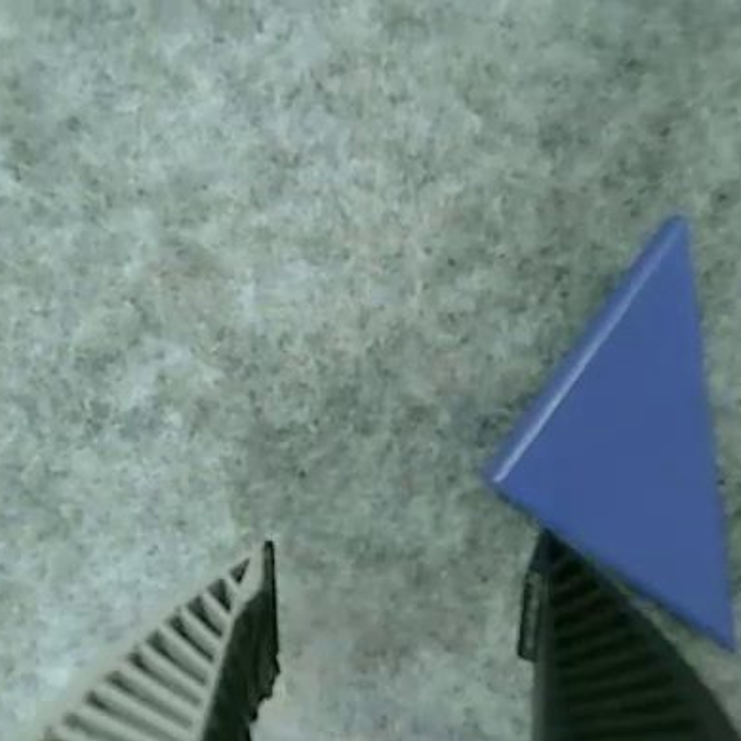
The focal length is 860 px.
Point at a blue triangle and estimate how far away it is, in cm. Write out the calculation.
Pixel: (606, 461)
Opposite edges: (496, 456), (712, 432)
Span in pixels = sqrt((712 - 496)^2 + (456 - 432)^2) = 217 px
Actual span ≈ 3.3 cm
Depth = focal length * actual span / span in pixels = 860 * 3.3 / 217 = 13.1 cm
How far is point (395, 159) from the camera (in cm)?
13.2
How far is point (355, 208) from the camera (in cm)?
13.2
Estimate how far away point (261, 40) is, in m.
0.13
